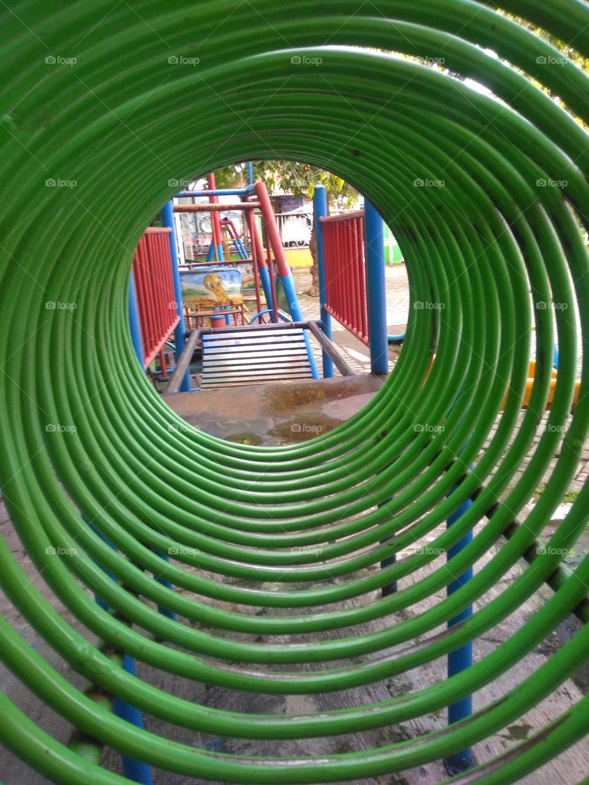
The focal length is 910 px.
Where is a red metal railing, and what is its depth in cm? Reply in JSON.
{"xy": [154, 291], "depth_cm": 411.5}
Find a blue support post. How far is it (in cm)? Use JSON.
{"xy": [463, 652], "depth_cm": 236.9}
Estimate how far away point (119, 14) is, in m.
1.861
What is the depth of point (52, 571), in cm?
205.7
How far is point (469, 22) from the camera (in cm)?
188.8
